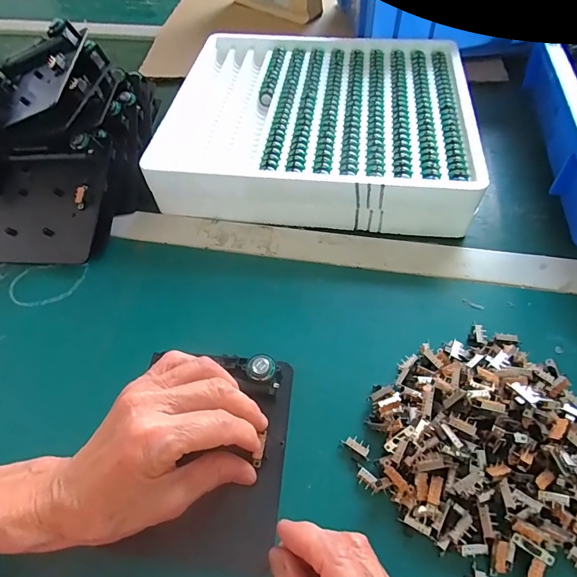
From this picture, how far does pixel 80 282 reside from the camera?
1.184 feet

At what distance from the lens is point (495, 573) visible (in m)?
0.220

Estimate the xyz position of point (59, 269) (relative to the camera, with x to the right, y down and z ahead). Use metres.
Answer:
(-0.216, -0.018, 0.366)

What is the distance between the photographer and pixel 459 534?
227 millimetres

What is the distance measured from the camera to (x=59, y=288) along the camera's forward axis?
0.357 meters

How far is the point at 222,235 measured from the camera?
0.389m

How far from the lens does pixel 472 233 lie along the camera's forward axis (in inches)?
15.34

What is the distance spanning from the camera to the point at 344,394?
293mm

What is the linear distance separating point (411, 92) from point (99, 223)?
1.201ft

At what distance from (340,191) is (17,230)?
320mm

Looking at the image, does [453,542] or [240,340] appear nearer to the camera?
[453,542]

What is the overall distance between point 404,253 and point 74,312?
0.999 feet

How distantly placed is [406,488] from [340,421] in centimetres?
6.0

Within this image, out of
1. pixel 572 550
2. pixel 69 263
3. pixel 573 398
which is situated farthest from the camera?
pixel 69 263

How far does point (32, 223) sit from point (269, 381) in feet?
0.970

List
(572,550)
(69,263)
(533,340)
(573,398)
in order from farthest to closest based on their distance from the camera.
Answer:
(69,263)
(533,340)
(573,398)
(572,550)

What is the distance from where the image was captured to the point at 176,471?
0.723 feet

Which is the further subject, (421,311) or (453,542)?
(421,311)

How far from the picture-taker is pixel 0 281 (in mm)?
366

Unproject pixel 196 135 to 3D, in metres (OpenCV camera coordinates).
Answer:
(-0.094, -0.157, 0.397)

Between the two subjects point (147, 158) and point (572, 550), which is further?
point (147, 158)

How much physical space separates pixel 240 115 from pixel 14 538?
40.0 cm

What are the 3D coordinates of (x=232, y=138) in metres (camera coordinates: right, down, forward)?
(-0.058, -0.155, 0.402)
